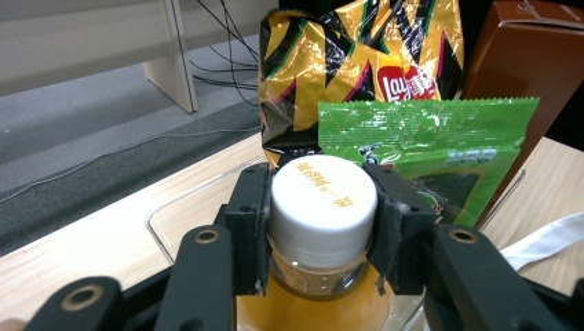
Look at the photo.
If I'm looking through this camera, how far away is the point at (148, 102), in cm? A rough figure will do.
It's roughly 169 cm from the lens.
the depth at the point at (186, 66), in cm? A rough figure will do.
Close to 145 cm.
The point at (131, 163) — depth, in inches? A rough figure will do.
Close to 52 in.
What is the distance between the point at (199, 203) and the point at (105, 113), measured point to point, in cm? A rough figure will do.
Straight line: 159 cm.
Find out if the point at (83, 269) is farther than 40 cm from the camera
no
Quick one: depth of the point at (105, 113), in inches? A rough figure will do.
The depth is 62 in.
